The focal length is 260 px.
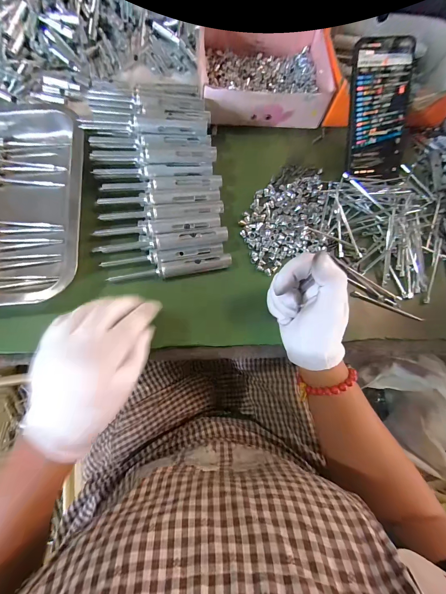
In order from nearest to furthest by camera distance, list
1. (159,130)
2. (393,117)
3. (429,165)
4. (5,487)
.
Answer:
(5,487) < (159,130) < (393,117) < (429,165)

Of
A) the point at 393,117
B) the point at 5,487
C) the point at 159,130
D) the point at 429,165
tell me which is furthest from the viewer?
the point at 429,165

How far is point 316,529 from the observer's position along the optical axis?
0.160 m

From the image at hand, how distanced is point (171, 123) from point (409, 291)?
35.9cm

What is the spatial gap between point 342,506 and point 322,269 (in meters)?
0.177

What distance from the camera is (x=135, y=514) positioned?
0.590 ft

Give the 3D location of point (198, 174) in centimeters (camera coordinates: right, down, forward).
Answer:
(-3.1, -15.5, 32.1)

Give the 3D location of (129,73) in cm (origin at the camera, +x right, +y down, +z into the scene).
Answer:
(-13.8, -33.1, 37.8)

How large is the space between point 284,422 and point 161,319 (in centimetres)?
25.4

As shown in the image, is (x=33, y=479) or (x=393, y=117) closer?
(x=33, y=479)

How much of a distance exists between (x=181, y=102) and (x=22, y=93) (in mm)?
225

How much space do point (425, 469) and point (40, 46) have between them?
103.5 centimetres

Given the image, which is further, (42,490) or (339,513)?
(42,490)

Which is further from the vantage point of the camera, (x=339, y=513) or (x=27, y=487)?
(x=27, y=487)

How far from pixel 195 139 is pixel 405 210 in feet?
0.919

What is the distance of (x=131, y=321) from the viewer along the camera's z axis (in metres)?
0.239

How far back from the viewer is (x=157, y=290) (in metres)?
0.305

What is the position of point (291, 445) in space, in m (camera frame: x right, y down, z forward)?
(0.102, 0.220, 0.379)

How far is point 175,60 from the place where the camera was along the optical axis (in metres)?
0.391

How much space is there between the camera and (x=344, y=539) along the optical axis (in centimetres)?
15.7

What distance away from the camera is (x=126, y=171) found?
33.1 centimetres

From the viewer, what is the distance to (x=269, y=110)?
13.66 inches

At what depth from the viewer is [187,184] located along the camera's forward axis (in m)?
0.315
